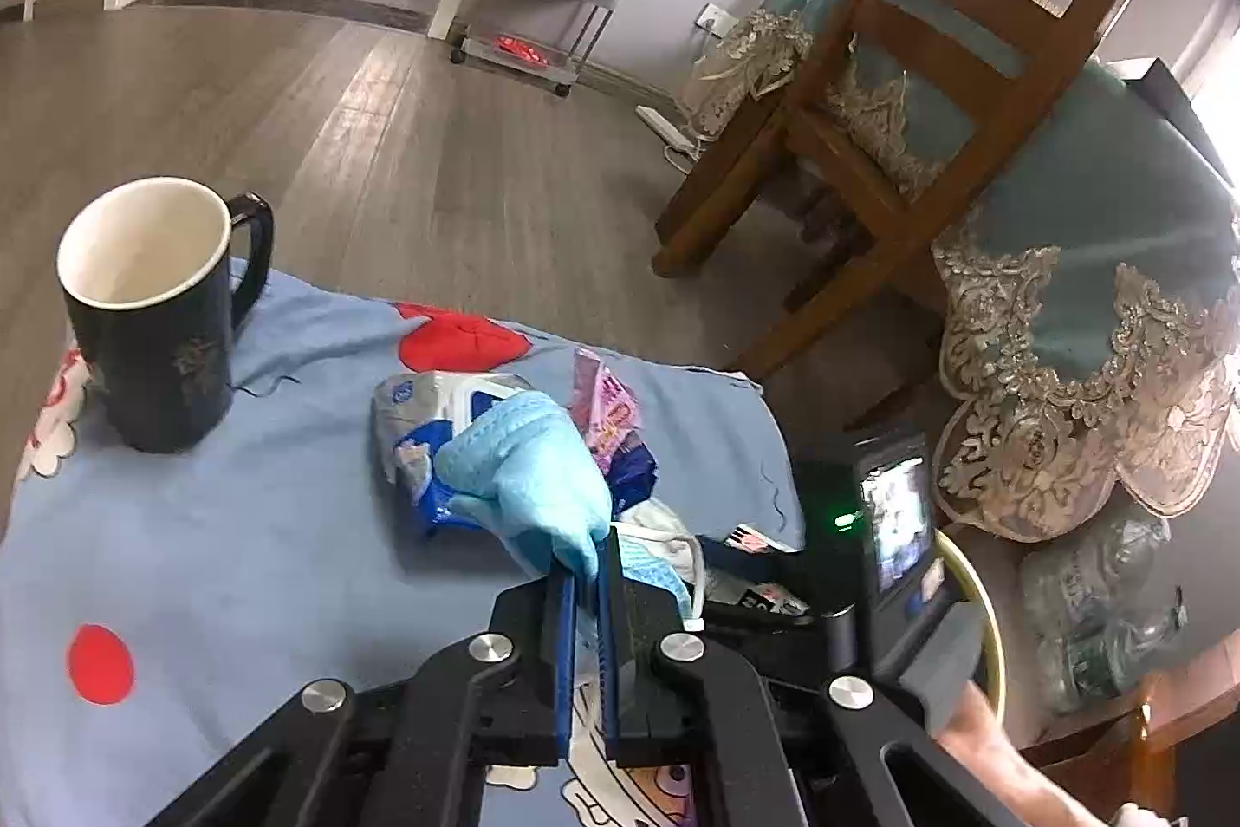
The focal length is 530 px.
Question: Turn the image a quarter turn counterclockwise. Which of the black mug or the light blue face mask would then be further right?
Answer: the light blue face mask

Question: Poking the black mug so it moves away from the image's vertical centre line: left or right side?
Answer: right

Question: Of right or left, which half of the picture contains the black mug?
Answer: left

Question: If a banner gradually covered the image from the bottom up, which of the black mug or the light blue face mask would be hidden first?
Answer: the light blue face mask

